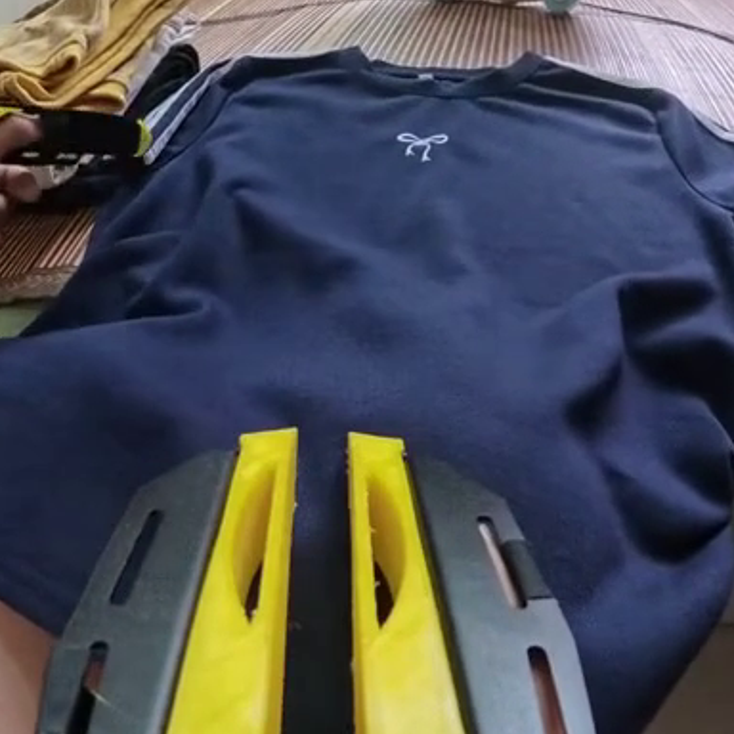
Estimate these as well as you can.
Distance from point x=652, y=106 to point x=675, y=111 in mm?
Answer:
It's about 25 mm.
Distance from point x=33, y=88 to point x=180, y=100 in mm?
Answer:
It's about 169 mm.
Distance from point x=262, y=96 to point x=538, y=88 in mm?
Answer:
It's about 284 mm.
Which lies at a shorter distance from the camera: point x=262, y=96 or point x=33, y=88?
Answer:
Point x=33, y=88 is closer to the camera.
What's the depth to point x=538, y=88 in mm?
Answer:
Roughly 511 mm.
